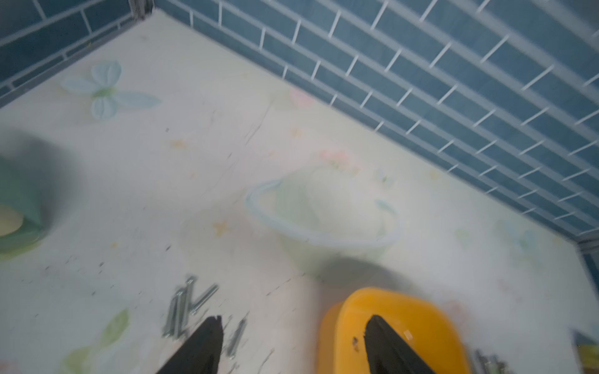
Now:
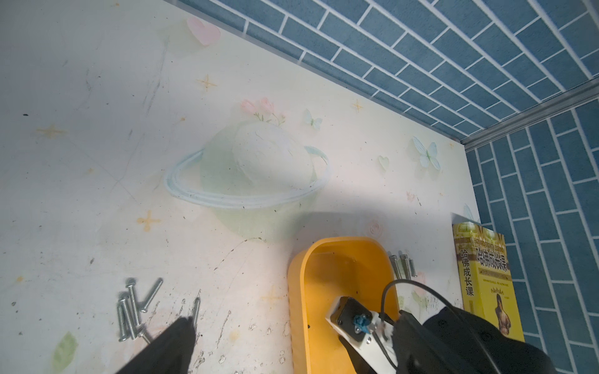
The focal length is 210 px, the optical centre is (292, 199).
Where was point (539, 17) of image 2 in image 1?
out of view
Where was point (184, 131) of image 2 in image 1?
[270, 162]
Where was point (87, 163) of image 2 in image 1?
[194, 169]
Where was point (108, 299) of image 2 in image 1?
[167, 289]
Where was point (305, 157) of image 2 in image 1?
[374, 210]
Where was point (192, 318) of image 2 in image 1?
[233, 342]
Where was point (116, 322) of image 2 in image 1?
[166, 315]
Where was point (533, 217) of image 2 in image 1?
out of view
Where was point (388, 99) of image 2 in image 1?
[466, 176]
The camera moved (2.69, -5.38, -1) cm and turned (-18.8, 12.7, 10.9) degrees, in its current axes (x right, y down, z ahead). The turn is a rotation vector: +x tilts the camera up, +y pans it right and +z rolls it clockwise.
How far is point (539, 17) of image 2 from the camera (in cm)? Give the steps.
Match in image 1: out of view, so can't triangulate
Depth: about 37.5 cm
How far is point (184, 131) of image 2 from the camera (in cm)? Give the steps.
Match in image 1: (270, 162)
Lens distortion: small
Without the rotation = (270, 162) rotated by (18.8, -12.7, -10.9) degrees = (199, 90)
Disparity in y = 90 - 131 = -41 px
Pixels from centre = 90 - 199 = -109 px
Depth = (focal length * move down - pixels from centre * move ahead) / disparity = (210 * (-5.38) - (-109) * (-1)) / (-41) = (-1129.8 - 109) / (-41) = -1238.8 / (-41) = 30.2 cm
